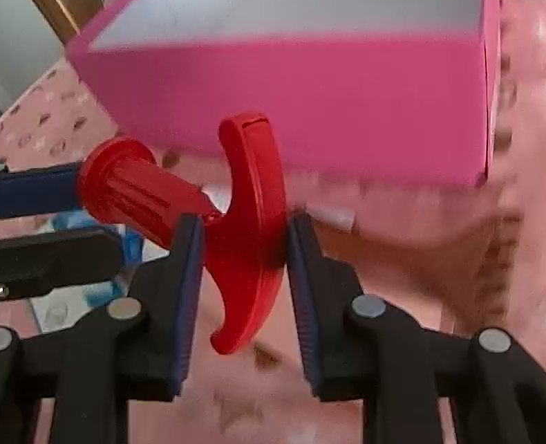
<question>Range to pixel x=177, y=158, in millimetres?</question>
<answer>324</answer>
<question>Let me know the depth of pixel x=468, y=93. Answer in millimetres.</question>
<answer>159</answer>
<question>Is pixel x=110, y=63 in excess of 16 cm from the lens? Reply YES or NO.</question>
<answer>YES.</answer>
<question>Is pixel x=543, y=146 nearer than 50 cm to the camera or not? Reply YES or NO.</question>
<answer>YES.</answer>
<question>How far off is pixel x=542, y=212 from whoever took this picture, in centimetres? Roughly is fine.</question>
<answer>19</answer>
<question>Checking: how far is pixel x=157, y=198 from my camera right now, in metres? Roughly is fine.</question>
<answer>0.14</answer>
